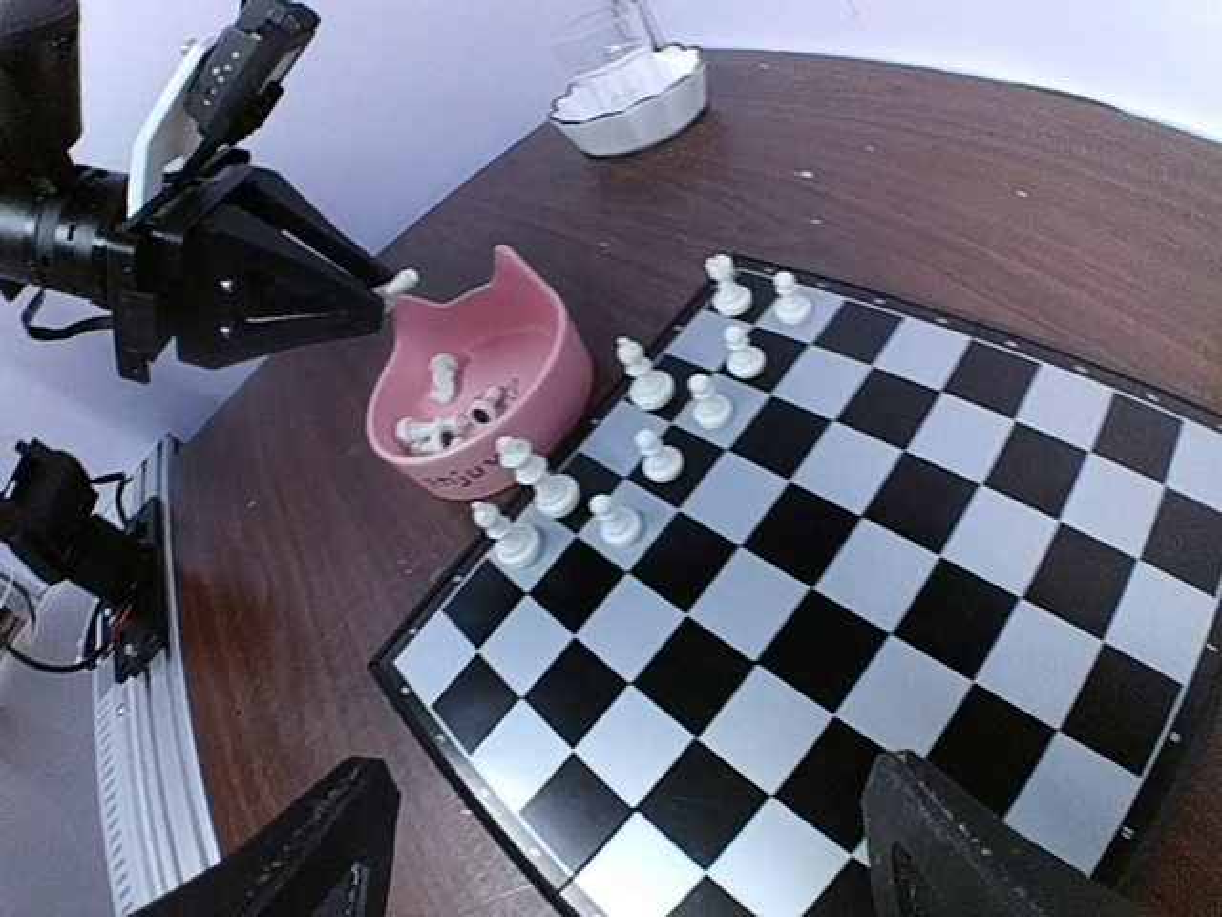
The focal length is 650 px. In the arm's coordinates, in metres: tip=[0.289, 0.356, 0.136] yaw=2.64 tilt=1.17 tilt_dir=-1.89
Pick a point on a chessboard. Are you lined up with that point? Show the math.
Chessboard: at (940, 545)
Where the gripper would land if lowered vertically: (773, 848)
Offset right in the picture ≈ 0.070 m
Offset up in the picture ≈ 0.087 m
Picture right, in the arm's axes = (cos(yaw), sin(yaw)) = (cos(2.64), sin(2.64)) = (-0.877, 0.481)
Picture up, in the arm's axes = (-sin(yaw), cos(yaw)) = (-0.481, -0.877)
Move = offset right × picture right + offset up × picture up = 0.070 × (-0.877, 0.481) + 0.087 × (-0.481, -0.877) = (-0.103, -0.043) m
Target = tip + move = (0.289, 0.356) + (-0.103, -0.043) = (0.186, 0.313) m
Length of the move = √((-0.103)² + (-0.043)²) = 0.112 m
Lined up (within 0.02 m)? 0.112 ≥ 0.02, so no
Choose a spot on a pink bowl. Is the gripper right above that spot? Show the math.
Pink bowl: at (510, 333)
Where the gripper would land if lowered vertically: (773, 848)
Offset right in the picture ≈ -0.117 m
Offset up in the picture ≈ 0.289 m
Picture right, in the arm's axes = (cos(yaw), sin(yaw)) = (cos(2.64), sin(2.64)) = (-0.877, 0.481)
Picture up, in the arm's axes = (-sin(yaw), cos(yaw)) = (-0.481, -0.877)
Move = offset right × picture right + offset up × picture up = -0.117 × (-0.877, 0.481) + 0.289 × (-0.481, -0.877) = (-0.036, -0.310) m
Target = tip + move = (0.289, 0.356) + (-0.036, -0.310) = (0.253, 0.046) m
Length of the move = √((-0.036)² + (-0.310)²) = 0.312 m
Lined up (within 0.02 m)? 0.312 ≥ 0.02, so no
